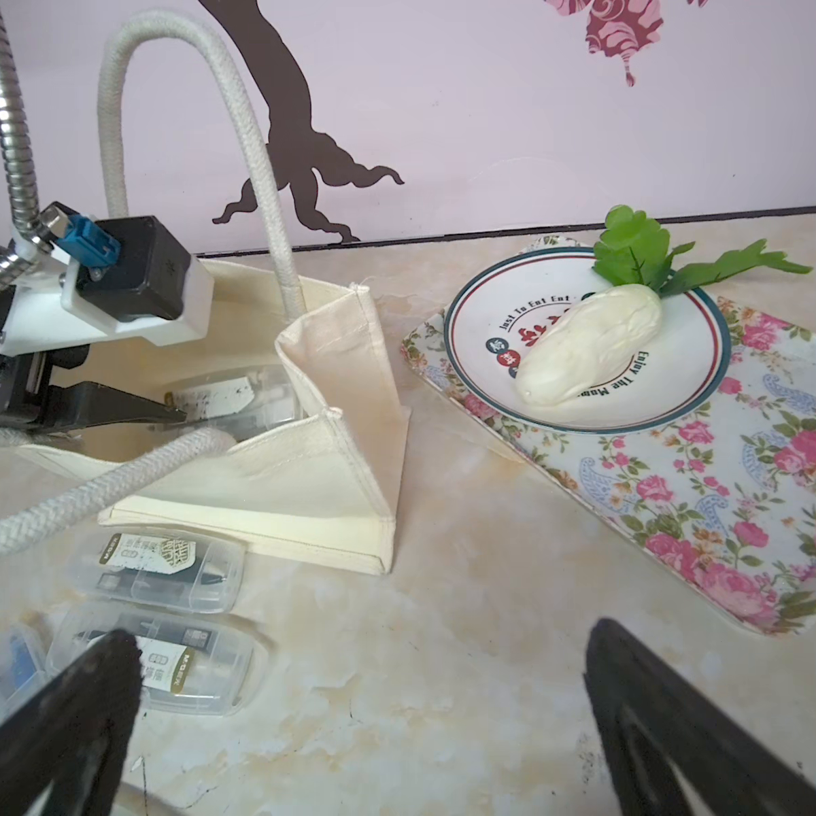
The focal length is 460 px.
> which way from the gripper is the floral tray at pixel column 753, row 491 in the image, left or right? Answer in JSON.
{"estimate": "right"}
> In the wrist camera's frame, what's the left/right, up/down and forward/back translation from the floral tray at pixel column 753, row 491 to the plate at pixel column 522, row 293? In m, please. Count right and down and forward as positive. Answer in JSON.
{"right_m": -0.095, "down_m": -0.141, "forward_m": 0.136}
